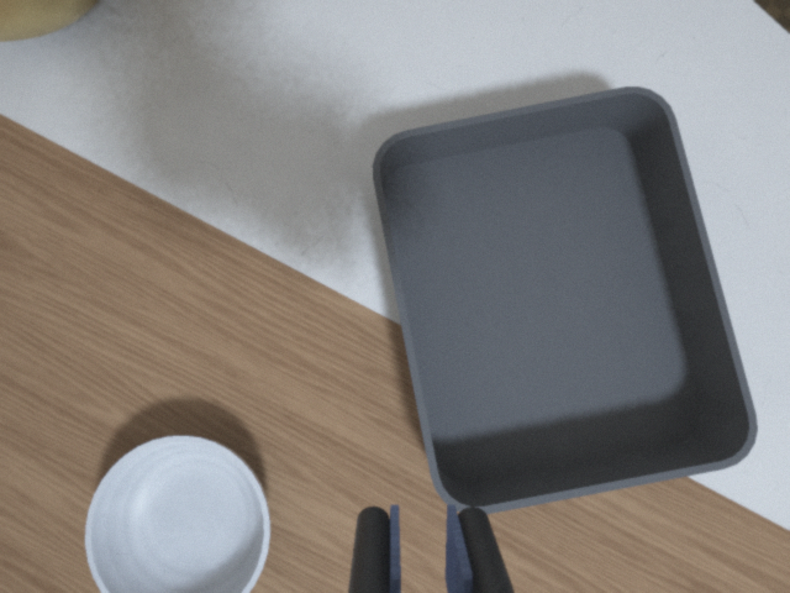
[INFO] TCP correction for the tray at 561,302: 8.9 centimeters right, then 4.3 centimeters up
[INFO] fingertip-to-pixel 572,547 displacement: 9.1 centimeters right, then 9.0 centimeters down, then 12.3 centimeters forward
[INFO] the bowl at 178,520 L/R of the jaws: Left
